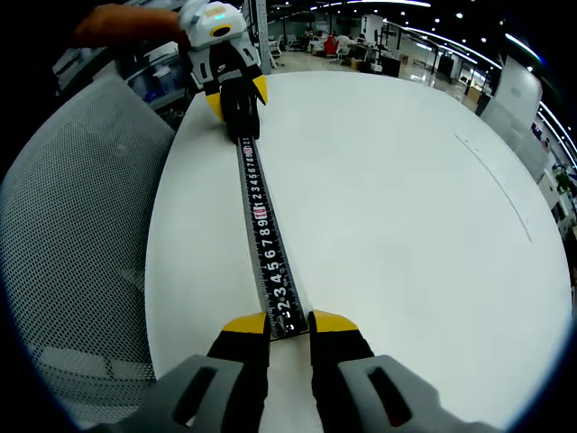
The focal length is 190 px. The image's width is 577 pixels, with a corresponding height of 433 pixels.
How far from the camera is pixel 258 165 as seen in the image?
20.4 cm

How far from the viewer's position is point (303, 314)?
113 mm

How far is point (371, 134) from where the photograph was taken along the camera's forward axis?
24.9cm

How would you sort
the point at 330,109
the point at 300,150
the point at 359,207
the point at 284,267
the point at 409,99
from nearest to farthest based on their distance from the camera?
the point at 284,267
the point at 359,207
the point at 300,150
the point at 330,109
the point at 409,99

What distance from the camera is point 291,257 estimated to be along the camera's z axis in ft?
0.495

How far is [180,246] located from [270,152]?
15.3 centimetres

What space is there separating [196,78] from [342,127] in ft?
0.759

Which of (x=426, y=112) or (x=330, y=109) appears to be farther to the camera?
(x=426, y=112)

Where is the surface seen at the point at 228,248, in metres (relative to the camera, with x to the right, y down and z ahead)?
(-0.055, 0.022, 0.157)

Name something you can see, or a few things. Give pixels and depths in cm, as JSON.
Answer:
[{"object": "blade", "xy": [264, 225], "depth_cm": 16.1}]

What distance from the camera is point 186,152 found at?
0.806 feet

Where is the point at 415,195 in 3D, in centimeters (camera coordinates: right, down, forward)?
(14.0, -3.1, 18.4)

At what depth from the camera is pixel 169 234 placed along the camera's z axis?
167mm

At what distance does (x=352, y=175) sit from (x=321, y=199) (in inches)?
2.07

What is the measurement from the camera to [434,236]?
15.4cm

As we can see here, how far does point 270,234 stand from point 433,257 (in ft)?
0.506

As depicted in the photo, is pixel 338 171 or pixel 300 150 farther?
pixel 300 150

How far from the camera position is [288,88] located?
0.373m
